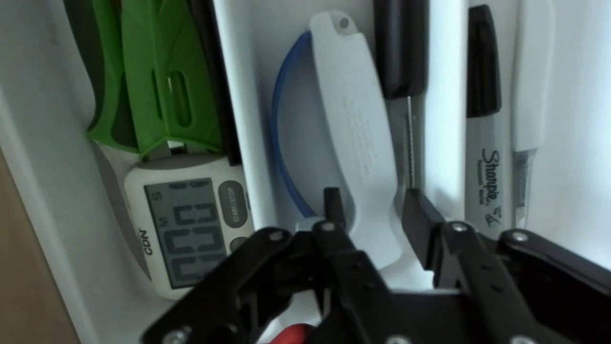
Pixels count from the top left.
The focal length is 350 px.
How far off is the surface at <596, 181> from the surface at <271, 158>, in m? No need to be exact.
0.17 m.
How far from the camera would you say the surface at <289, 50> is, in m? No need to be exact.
0.17 m.
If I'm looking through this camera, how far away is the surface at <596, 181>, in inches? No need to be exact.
7 in.
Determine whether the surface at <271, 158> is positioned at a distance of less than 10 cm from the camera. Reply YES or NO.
NO.
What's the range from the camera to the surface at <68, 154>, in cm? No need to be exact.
17 cm.
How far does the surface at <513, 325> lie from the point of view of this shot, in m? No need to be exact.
0.07 m.
